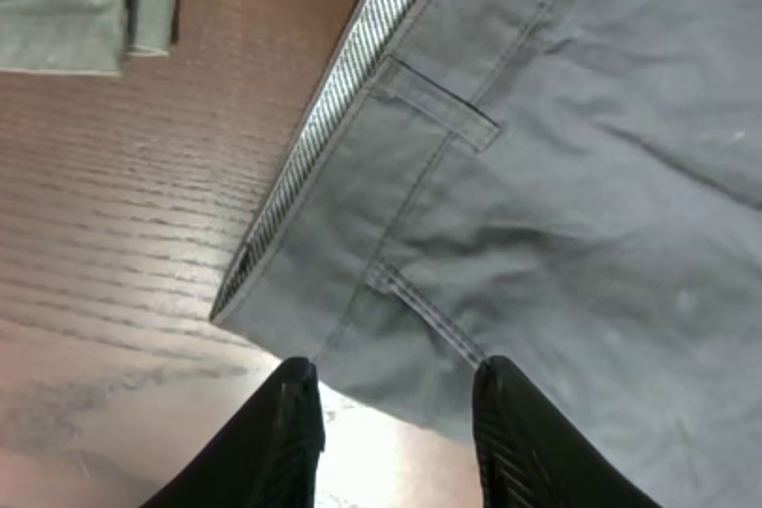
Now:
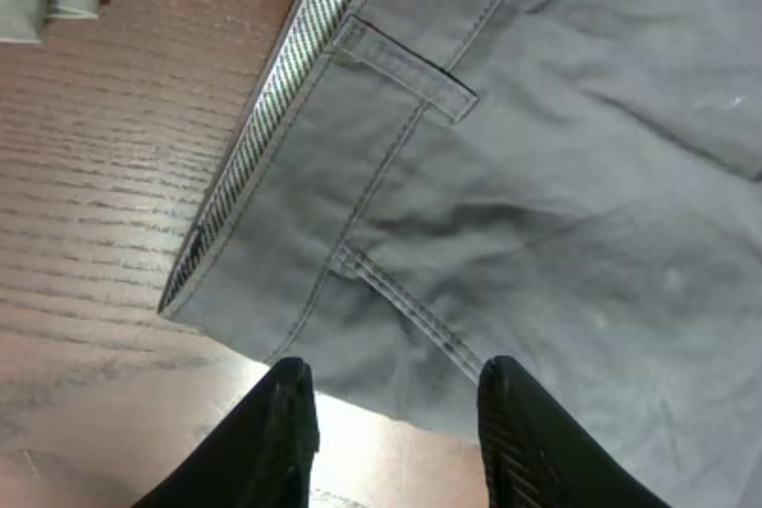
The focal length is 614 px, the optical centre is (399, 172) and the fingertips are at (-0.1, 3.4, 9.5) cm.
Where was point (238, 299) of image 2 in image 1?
[282, 308]
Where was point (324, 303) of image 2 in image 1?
[360, 315]
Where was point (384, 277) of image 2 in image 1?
[415, 292]
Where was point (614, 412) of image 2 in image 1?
[629, 427]
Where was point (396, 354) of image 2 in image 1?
[424, 364]
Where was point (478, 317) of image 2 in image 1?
[501, 330]
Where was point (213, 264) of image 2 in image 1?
[262, 275]
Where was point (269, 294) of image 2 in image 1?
[311, 305]
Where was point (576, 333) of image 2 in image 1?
[592, 349]
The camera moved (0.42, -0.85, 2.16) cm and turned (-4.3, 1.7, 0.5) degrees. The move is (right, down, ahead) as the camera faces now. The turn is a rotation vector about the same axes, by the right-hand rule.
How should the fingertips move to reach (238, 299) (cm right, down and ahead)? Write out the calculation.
Match in image 1: (282, 308)
Lens distortion: small
Corrected for the turn = (282, 308) rotated by (4.3, -1.7, -0.5) degrees = (266, 262)
Shift in y = 262 - 299 = -37 px
Pixels from centre = 262 - 172 = 90 px
Depth = (focal length * move down - pixels from centre * move ahead) / shift = (614 * (-0.85) - 90 * 2.16) / (-37) = (-521.9 - 194.4) / (-37) = -716.3 / (-37) = 19.4 cm
Right of the camera = (x - centre x) * depth / focal length = (238 - 399) * 19.4 / 614 = -5.1 cm
Down from the camera = (y - centre y) * depth / focal length = (299 - 172) * 19.4 / 614 = 4.0 cm
Offset = (right, down, depth) - fingertips = (-5.1, 4.0, 19.4) - (-0.1, 3.4, 9.5) = (-5.0, 0.6, 9.9) cm
Between the fingers? no
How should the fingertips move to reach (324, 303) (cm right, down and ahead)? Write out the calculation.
Match in image 1: (360, 315)
Lens distortion: small
Corrected for the turn = (360, 315) rotated by (4.3, -1.7, -0.5) degrees = (343, 268)
Shift in y = 268 - 303 = -35 px
Pixels from centre = 268 - 172 = 96 px
Depth = (focal length * move down - pixels from centre * move ahead) / shift = (614 * (-0.85) - 96 * 2.16) / (-35) = (-521.9 - 207.36) / (-35) = -729.26 / (-35) = 20.8 cm
Right of the camera = (x - centre x) * depth / focal length = (324 - 399) * 20.8 / 614 = -2.5 cm
Down from the camera = (y - centre y) * depth / focal length = (303 - 172) * 20.8 / 614 = 4.4 cm
Offset = (right, down, depth) - fingertips = (-2.5, 4.4, 20.8) - (-0.1, 3.4, 9.5) = (-2.4, 1.0, 11.3) cm
Between the fingers? no
